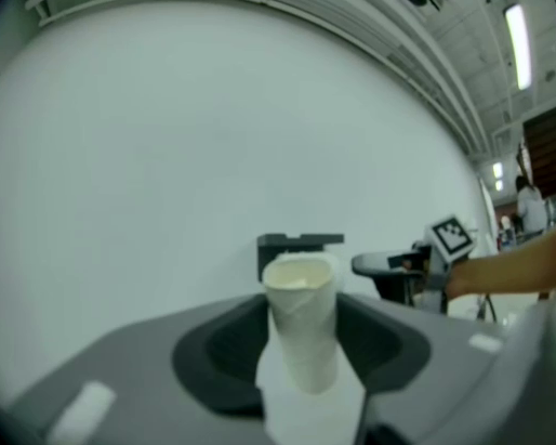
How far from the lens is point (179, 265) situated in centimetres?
30.7

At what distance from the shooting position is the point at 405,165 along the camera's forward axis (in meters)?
0.64

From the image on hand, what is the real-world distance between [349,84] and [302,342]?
3.338ft

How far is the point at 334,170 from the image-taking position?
47.3 cm

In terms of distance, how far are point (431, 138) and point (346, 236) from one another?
1418mm

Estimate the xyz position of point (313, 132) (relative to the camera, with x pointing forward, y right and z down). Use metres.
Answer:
(0.476, 0.108, -0.293)

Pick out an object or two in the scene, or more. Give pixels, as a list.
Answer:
- bare tube (302, 317)

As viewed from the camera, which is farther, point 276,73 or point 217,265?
point 276,73

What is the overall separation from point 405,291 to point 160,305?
44.3 centimetres

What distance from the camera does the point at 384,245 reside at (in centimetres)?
48.8

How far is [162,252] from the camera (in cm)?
30.1

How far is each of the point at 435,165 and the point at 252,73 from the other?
1315 millimetres

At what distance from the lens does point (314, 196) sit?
431 millimetres

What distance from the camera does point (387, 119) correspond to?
2.237 ft

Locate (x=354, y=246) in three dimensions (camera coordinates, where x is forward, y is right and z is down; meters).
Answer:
(0.445, 0.223, 0.073)

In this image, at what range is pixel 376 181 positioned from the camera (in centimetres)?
53.5

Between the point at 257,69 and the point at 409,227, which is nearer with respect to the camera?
the point at 257,69

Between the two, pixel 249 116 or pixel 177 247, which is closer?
pixel 177 247
